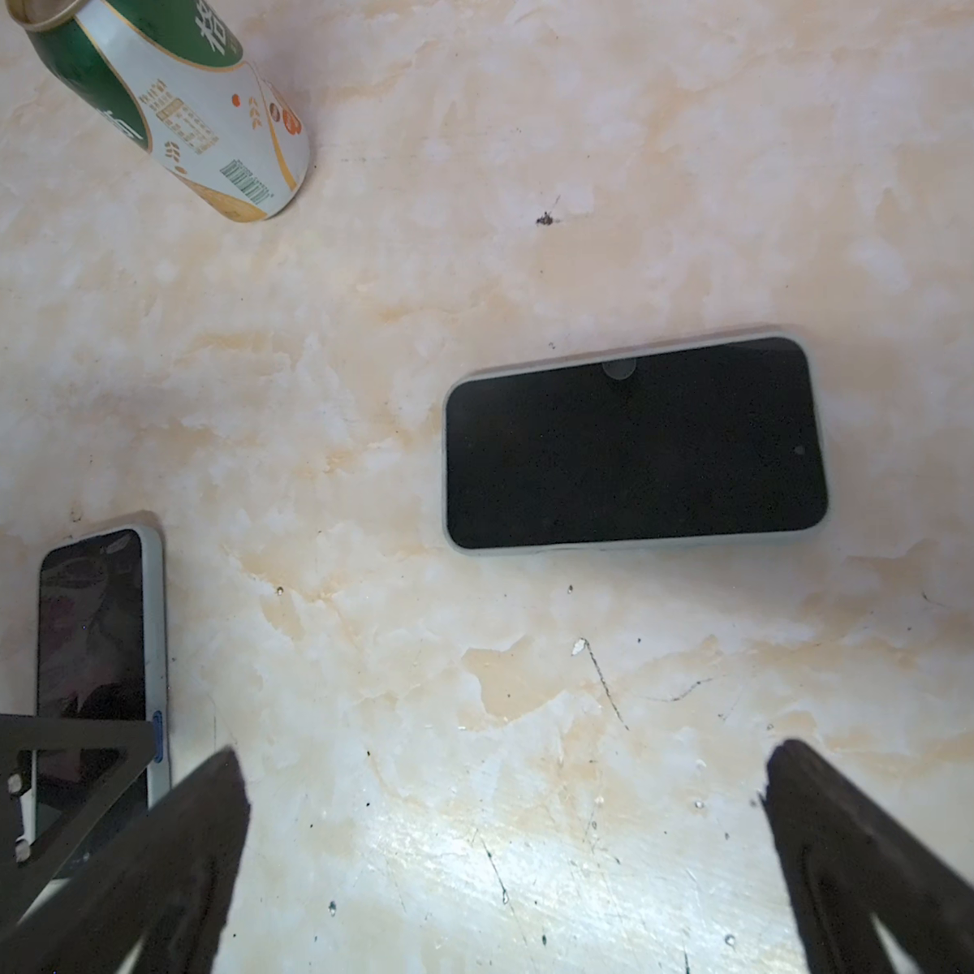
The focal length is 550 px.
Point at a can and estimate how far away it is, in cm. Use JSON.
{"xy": [146, 58], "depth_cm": 21.4}
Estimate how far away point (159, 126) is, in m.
0.236
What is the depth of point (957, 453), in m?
0.194
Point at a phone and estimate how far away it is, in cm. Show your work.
Location: (644, 444)
Edge pixels: (445, 457), (817, 430)
Span in the image = sqrt((817 - 445)^2 + (457 - 430)^2) = 373 px
Real span ≈ 14.7 cm
Depth = focal length * real span / span in the image = 550 * 14.7 / 373 = 21.7 cm
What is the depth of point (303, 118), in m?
0.313
